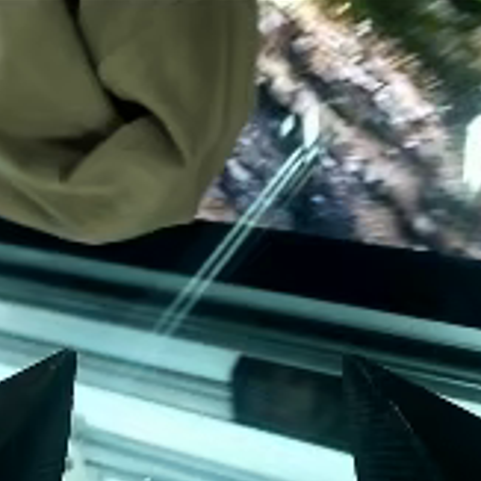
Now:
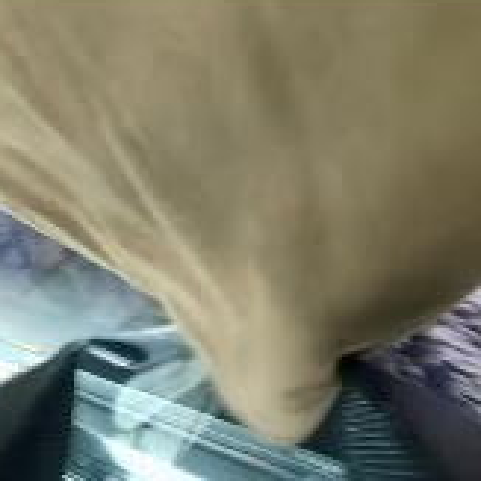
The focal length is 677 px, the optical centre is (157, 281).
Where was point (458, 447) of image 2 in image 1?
on the gripper
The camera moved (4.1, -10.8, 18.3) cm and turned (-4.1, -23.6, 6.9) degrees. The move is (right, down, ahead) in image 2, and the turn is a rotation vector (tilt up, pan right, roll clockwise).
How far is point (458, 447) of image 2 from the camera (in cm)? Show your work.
In image 1: it moves with the camera, so can't triangulate
Depth by eye: about 12.3 cm
